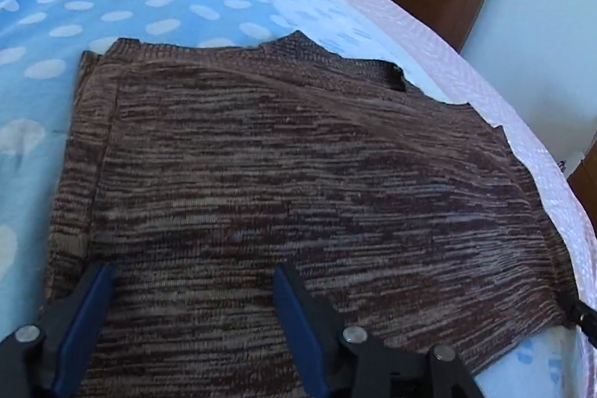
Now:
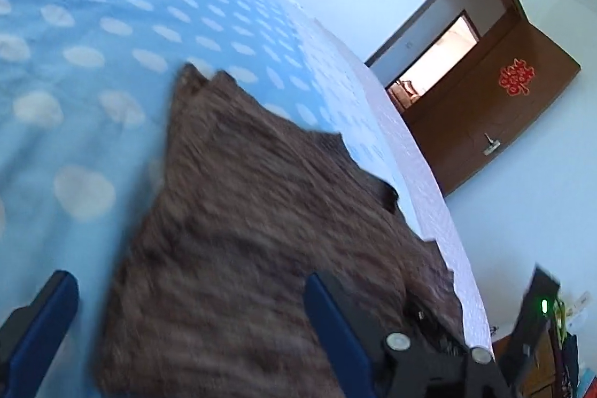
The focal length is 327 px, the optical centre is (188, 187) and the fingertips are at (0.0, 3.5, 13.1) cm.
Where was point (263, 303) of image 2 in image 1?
[236, 298]
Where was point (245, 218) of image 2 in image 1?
[170, 201]
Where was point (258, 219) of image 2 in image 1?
[191, 191]
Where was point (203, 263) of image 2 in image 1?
[126, 284]
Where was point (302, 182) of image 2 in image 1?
[255, 102]
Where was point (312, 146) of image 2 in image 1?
[265, 58]
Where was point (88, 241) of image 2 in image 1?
[1, 307]
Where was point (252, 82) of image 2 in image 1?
[173, 28]
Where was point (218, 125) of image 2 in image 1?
[122, 90]
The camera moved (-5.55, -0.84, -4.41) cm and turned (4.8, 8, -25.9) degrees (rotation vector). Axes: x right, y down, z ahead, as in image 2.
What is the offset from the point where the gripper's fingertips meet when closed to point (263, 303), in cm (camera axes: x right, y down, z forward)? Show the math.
Same point in image 1: (236, 298)
Lens distortion: small
With the camera's turn undone = (236, 298) rotated by (-4.8, -8, 25.9) degrees = (131, 329)
Shift in x = 131 − 263 = -132 px
Pixels from centre = 131 − 188 = -57 px
Depth = (focal length × move right − pixels from centre × move ahead) / shift = (327 × (-5.55) − (-57) × (-4.41)) / (-132) = (-1814.85 − 251.37) / (-132) = -2066.22 / (-132) = 15.7 cm
Right of the camera ≈ 3.8 cm
Down from the camera ≈ 5.9 cm
From the fingertips = (right, down, depth) − fingertips = (3.8, 5.9, 15.7) − (0.0, 3.5, 13.1) = (3.8, 2.4, 2.6) cm
Between the fingers? no
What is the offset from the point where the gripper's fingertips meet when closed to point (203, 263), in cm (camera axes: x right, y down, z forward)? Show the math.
Same point in image 1: (126, 284)
Lens distortion: small
With the camera's turn undone = (126, 284) rotated by (-4.8, -8, 25.9) degrees = (30, 268)
Shift in x = 30 − 203 = -173 px
Pixels from centre = 30 − 188 = -158 px
Depth = (focal length × move right − pixels from centre × move ahead) / shift = (327 × (-5.55) − (-158) × (-4.41)) / (-173) = (-1814.85 − 696.78) / (-173) = -2511.63 / (-173) = 14.5 cm
Right of the camera = (x − centre x) × depth / focal length = (203 − 188) × 14.5 / 327 = 0.7 cm
Down from the camera = (y − centre y) × depth / focal length = (263 − 187) × 14.5 / 327 = 3.4 cm
From the fingertips = (right, down, depth) − fingertips = (0.7, 3.4, 14.5) − (0.0, 3.5, 13.1) = (0.7, -0.1, 1.4) cm
Between the fingers? maybe
